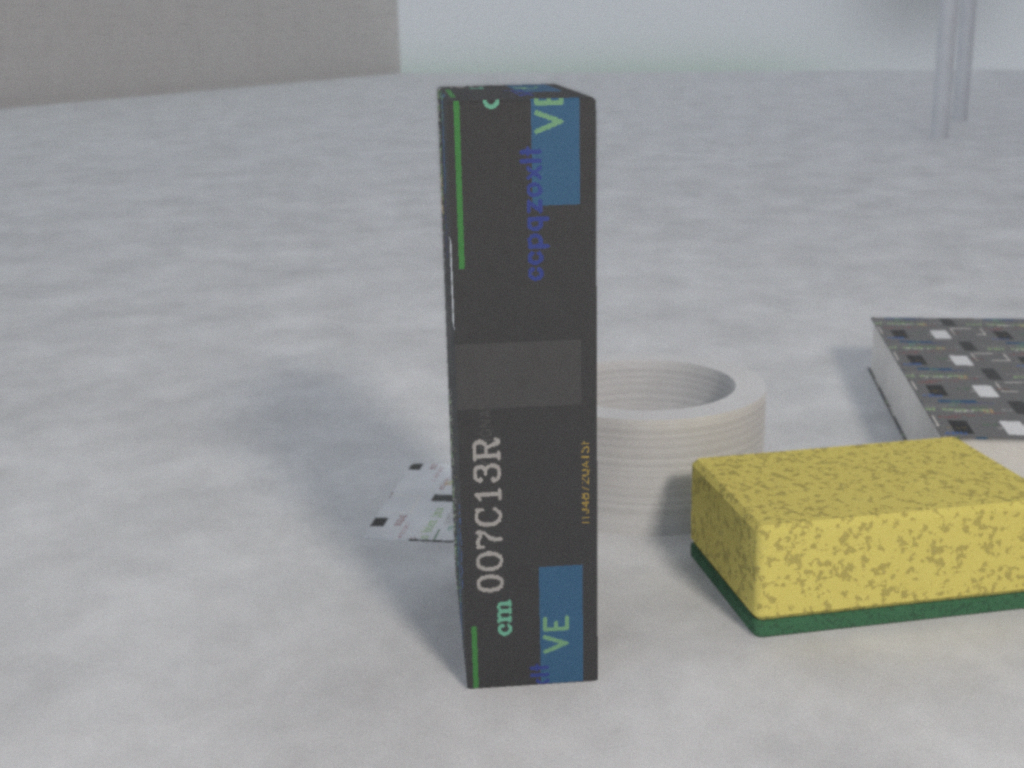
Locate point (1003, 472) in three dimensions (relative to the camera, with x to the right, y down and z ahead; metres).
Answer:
(0.173, 0.031, 0.433)

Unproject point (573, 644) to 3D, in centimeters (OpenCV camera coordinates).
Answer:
(1.9, 7.9, 37.4)

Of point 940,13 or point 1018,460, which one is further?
point 940,13

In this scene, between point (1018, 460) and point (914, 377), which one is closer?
point (1018, 460)

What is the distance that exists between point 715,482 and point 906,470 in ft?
0.226

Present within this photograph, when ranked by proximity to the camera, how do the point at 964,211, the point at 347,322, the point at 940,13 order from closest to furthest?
the point at 347,322 < the point at 964,211 < the point at 940,13

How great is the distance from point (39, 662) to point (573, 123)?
0.794 feet

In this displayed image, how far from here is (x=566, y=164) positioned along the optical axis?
333mm

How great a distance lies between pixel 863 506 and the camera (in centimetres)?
40.6

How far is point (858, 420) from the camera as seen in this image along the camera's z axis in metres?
0.618

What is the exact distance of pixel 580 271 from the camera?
342mm

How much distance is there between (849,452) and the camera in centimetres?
45.7

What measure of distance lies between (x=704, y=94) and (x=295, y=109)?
1110mm

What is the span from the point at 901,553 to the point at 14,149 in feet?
6.975

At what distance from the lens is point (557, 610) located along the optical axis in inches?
14.57

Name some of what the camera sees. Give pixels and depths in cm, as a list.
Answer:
- box (522, 377): 34.9 cm

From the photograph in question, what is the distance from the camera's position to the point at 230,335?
820 mm

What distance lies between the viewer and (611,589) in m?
0.440
